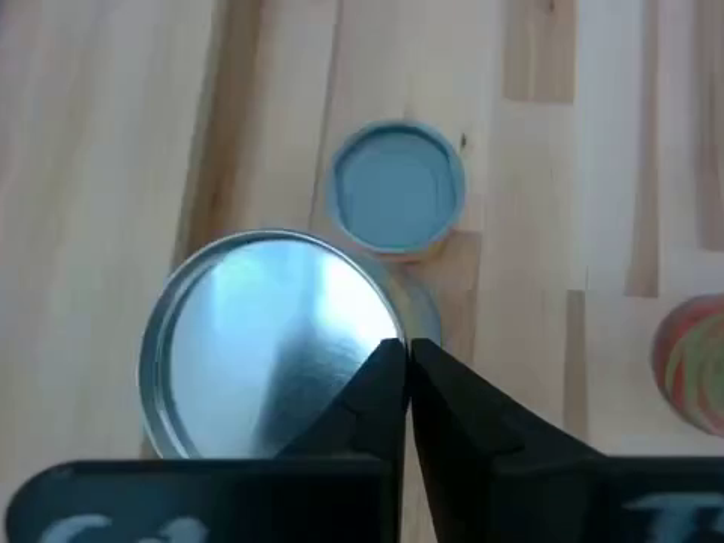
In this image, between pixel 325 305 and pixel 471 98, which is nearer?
pixel 325 305

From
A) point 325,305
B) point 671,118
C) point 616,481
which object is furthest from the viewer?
point 671,118

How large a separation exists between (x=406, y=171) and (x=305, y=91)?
0.09m

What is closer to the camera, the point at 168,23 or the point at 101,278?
the point at 101,278

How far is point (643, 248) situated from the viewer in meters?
0.24

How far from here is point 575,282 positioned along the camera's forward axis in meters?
0.24

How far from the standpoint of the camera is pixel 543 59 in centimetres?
26.8

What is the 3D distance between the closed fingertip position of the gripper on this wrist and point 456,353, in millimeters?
139

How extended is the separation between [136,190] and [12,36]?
112 mm

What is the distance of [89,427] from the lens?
20.5 centimetres

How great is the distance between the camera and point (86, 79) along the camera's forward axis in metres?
0.24

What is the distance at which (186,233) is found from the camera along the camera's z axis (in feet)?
0.73

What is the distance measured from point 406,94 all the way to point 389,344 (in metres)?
0.20

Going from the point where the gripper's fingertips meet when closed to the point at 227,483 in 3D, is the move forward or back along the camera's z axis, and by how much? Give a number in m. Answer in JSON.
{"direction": "back", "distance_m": 0.074}

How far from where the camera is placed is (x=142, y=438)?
0.664ft

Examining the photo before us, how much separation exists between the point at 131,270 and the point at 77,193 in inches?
1.87

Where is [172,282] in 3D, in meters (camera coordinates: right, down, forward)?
(-0.048, 0.003, 0.124)

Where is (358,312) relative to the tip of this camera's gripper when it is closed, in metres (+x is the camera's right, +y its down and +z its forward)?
(-0.011, -0.010, 0.008)

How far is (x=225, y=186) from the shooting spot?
0.27m

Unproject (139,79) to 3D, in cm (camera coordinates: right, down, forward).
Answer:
(-10.7, -9.3, 23.5)

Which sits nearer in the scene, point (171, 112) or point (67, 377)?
point (67, 377)

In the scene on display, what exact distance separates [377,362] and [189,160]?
0.560 ft

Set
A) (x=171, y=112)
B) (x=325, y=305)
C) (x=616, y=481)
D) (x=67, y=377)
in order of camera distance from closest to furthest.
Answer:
1. (x=616, y=481)
2. (x=325, y=305)
3. (x=67, y=377)
4. (x=171, y=112)

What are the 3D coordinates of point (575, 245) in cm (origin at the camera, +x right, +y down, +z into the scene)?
(10.8, -1.3, 24.7)

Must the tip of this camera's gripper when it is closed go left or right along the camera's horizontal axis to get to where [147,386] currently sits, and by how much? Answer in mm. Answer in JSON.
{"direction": "left", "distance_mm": 65}

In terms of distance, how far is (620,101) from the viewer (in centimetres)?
26.0

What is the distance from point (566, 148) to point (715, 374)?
129mm
